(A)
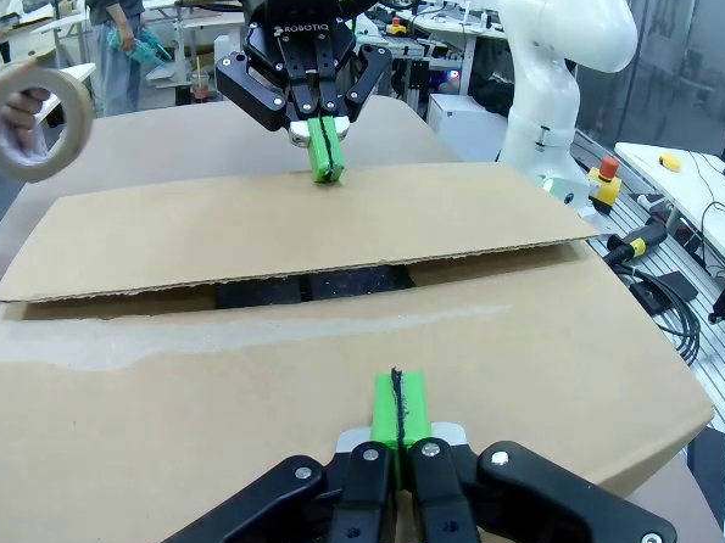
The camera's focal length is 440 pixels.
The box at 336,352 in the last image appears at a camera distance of 0.175 m.
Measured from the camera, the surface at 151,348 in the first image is 0.166 m away.
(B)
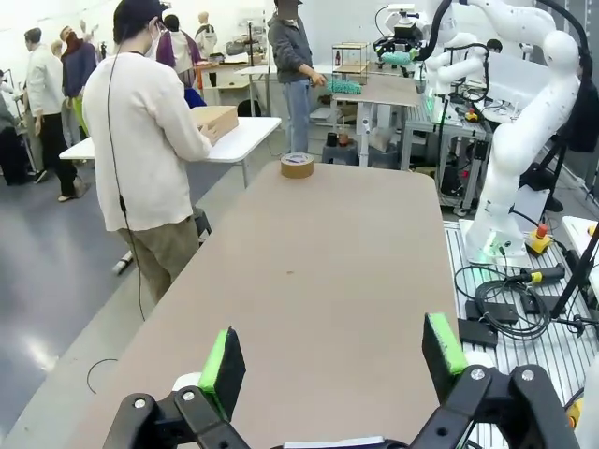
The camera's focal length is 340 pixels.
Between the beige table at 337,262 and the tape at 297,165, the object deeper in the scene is the tape.
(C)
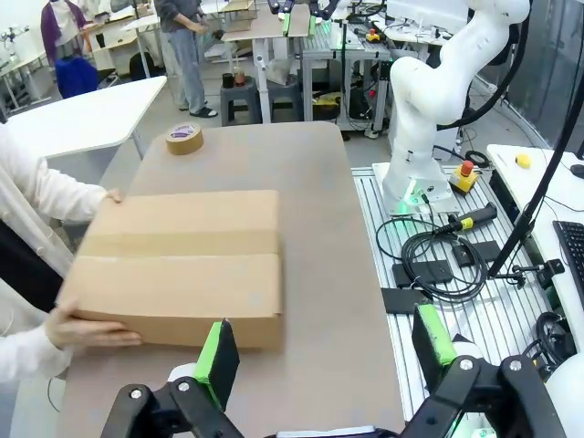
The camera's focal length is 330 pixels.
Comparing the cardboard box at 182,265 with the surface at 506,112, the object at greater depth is the surface at 506,112.
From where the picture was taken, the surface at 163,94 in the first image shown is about 3.250 m away.
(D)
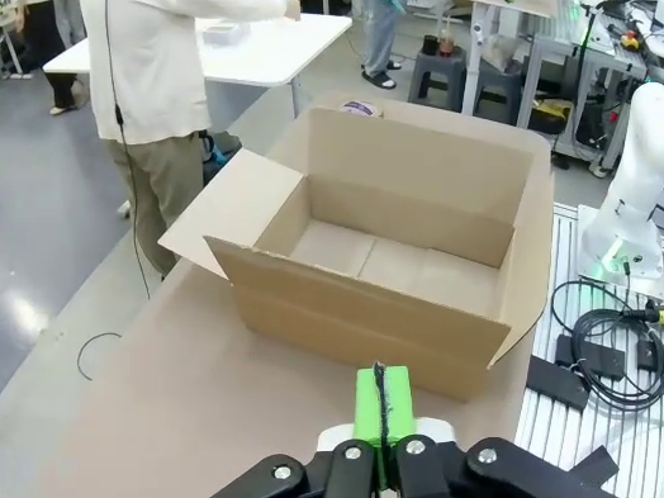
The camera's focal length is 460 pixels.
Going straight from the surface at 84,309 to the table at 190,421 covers 1.518 m.
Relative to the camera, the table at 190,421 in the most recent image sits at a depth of 0.581 m.
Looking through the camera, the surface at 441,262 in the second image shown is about 0.739 m away.
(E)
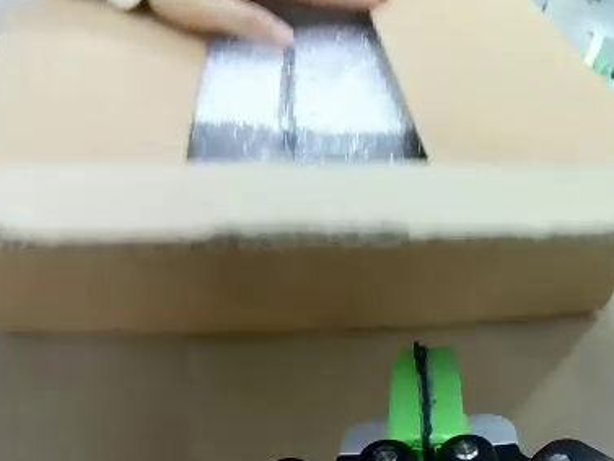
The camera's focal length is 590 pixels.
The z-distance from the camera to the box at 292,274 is 0.264 m.
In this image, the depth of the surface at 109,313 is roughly 0.275 m.
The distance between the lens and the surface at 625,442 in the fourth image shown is 0.644 m.
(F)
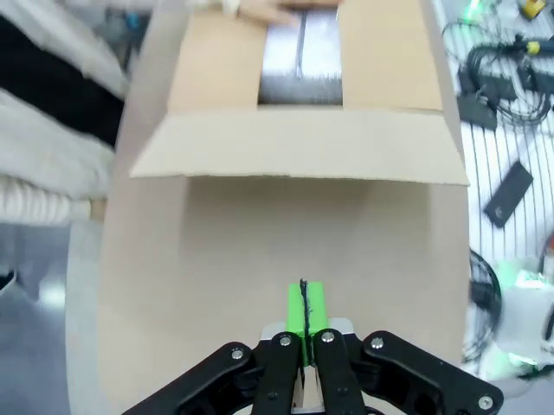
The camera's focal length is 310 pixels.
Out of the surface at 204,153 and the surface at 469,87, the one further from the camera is the surface at 469,87.
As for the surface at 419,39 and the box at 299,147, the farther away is the surface at 419,39.
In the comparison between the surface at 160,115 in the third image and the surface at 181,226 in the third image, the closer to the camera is the surface at 181,226 in the third image.
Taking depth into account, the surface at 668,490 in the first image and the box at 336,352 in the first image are 0.259 m apart.
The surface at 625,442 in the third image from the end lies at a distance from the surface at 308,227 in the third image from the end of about 0.700 m.
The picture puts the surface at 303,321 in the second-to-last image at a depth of 0.293 m.
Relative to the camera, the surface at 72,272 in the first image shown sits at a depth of 0.185 m.
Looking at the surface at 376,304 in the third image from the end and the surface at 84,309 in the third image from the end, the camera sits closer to the surface at 376,304 in the third image from the end.
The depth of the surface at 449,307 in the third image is 0.706 m.
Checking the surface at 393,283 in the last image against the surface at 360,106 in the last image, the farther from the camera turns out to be the surface at 393,283 in the last image.
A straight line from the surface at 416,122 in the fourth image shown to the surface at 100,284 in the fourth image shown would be 1.571 m long.
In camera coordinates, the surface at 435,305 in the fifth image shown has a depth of 0.291 m.
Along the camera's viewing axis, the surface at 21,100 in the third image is 3.555 m out.
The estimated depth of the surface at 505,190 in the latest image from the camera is 0.505 m.
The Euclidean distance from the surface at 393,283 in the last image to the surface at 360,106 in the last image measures 0.236 m.
